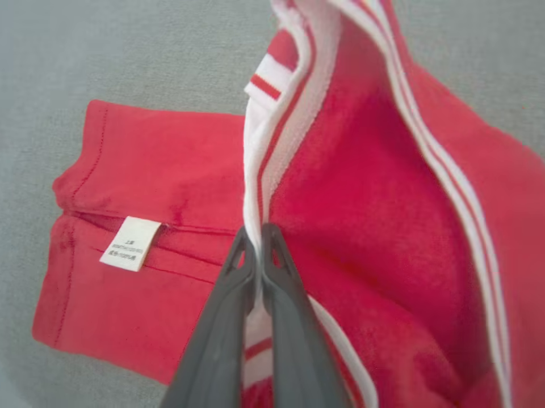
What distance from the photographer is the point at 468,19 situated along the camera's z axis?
18.7cm

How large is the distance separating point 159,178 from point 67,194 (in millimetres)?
69

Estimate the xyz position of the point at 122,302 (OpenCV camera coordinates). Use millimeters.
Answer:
(-90, 59, 161)

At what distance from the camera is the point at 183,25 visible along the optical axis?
238 millimetres

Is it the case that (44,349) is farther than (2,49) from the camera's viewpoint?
No

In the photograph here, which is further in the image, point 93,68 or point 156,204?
point 93,68

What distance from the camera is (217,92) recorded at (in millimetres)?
200

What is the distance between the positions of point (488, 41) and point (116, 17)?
0.985 feet

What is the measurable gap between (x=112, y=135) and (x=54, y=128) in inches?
2.58

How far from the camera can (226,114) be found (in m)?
0.190

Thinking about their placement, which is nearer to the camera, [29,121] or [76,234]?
[76,234]

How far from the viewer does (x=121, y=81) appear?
0.739 feet

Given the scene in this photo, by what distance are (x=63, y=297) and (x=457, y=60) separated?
11.42 inches

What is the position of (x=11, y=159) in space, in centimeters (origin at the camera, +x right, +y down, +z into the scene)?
(-21.8, -3.8, 22.7)

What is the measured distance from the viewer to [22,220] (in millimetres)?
204

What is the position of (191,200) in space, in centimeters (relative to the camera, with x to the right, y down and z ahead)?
(-4.9, -0.2, 16.9)

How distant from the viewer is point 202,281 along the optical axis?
152 mm

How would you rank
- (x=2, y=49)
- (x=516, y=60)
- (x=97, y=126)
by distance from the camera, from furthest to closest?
(x=2, y=49), (x=97, y=126), (x=516, y=60)

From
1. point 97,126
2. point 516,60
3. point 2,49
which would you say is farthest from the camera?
point 2,49

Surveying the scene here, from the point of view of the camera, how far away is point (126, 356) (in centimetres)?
15.5

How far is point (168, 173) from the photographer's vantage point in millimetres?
179

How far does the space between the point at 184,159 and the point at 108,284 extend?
0.091m

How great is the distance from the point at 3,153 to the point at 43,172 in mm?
60
